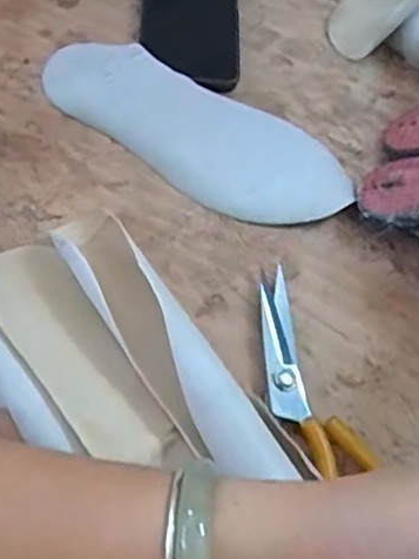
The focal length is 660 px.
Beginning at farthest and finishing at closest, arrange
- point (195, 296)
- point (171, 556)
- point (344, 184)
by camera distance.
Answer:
point (344, 184) → point (195, 296) → point (171, 556)

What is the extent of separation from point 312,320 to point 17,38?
0.304 m

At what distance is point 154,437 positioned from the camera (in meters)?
0.364

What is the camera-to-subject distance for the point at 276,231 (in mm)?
444

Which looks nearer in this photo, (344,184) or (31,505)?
(31,505)

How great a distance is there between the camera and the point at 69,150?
1.472ft

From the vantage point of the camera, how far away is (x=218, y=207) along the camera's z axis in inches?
17.60

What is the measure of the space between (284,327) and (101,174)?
0.517ft

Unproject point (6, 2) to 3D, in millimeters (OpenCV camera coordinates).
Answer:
(-164, -224, 502)

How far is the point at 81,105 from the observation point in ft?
1.510

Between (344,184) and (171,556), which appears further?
(344,184)

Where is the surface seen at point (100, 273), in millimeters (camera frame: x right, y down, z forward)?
(-67, -4, 403)

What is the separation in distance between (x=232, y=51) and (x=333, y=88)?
84 millimetres

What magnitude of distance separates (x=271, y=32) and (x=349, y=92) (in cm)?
8.2

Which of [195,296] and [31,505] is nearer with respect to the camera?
[31,505]

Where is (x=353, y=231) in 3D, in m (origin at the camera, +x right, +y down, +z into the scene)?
(0.095, -0.033, 0.458)

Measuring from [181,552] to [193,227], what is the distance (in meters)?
0.221

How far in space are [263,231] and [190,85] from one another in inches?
4.90

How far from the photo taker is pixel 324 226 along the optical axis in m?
0.453

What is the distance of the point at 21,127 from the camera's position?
44.8 centimetres

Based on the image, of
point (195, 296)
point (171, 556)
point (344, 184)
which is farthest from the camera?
point (344, 184)

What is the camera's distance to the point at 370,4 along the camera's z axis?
548mm

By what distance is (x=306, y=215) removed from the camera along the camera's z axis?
44.4 cm
